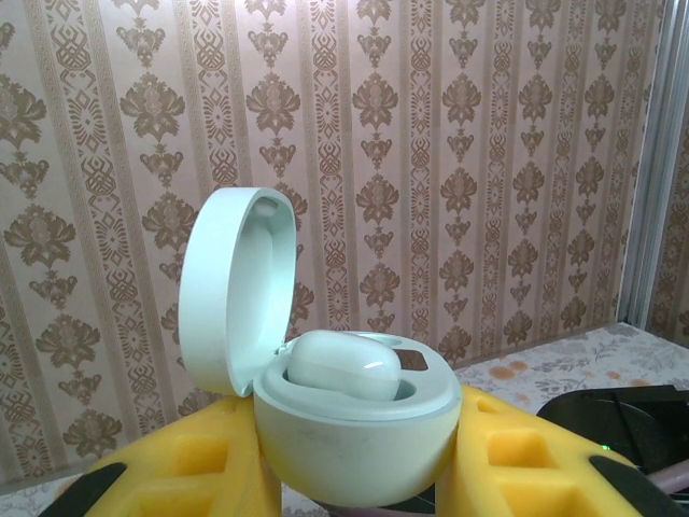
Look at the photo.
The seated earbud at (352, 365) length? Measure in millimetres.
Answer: Roughly 20 mm.
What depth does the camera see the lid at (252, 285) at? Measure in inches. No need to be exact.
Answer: It's about 4 in away.
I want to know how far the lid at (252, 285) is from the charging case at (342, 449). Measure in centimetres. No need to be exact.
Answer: It comes to 5 cm.
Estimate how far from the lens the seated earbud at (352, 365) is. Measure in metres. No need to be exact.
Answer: Close to 0.07 m.
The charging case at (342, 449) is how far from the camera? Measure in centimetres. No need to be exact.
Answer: Looks like 6 cm.
